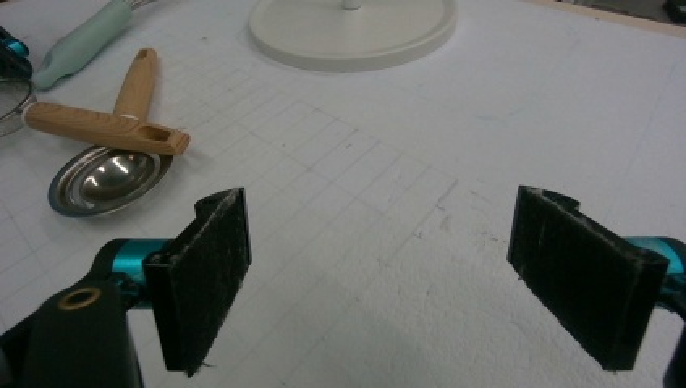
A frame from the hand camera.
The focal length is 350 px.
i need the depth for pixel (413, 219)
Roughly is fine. The z-distance from the camera to pixel (413, 219) is 194 millimetres.
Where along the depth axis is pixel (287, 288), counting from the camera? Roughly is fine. Pixel (287, 288) lies at roughly 172 millimetres from the camera.
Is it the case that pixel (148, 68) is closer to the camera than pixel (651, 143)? no
